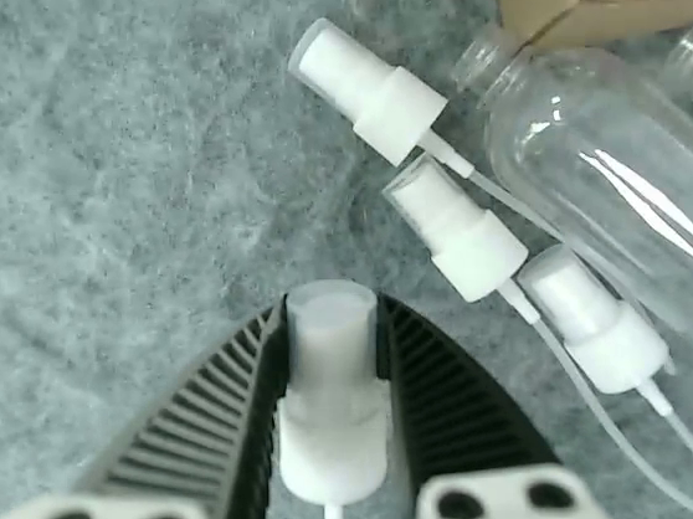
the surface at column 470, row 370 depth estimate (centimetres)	10.7
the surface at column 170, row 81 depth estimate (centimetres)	17.6
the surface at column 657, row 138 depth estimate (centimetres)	16.4
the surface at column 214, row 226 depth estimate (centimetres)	17.7
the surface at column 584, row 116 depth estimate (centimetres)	16.3
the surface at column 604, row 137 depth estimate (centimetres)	16.5
